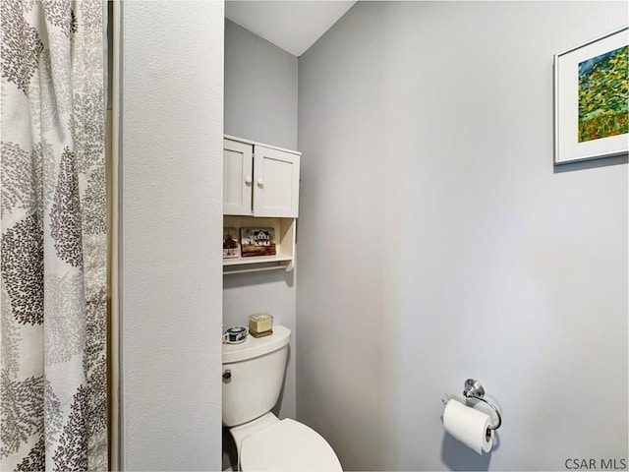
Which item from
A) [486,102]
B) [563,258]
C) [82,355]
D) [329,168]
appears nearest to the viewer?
[82,355]

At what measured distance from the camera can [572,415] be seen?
652mm

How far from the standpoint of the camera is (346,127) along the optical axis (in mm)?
1240

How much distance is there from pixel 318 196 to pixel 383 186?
42 cm

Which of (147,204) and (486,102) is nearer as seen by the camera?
(147,204)

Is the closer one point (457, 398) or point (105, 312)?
point (105, 312)

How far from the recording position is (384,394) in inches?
42.5

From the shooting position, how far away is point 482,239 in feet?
2.67

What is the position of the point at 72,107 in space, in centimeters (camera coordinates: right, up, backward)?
(-51, 27, -53)

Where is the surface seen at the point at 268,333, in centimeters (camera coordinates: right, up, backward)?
(-24, -51, -133)

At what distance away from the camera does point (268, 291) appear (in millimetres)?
1452

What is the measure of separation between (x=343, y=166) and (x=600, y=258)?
0.94 m

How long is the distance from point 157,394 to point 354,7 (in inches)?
66.9

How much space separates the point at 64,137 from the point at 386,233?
1012mm

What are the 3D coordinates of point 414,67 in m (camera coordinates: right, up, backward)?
(0.39, 0.65, -0.98)

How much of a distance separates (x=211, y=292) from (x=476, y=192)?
881 millimetres

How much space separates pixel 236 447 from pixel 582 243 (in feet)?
5.12

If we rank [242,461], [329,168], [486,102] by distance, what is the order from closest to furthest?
1. [486,102]
2. [242,461]
3. [329,168]

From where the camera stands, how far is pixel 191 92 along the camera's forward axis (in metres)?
0.68

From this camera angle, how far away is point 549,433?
68cm

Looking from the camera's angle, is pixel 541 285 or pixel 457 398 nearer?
pixel 541 285

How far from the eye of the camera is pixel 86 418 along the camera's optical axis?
0.56 meters

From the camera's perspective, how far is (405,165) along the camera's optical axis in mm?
1009
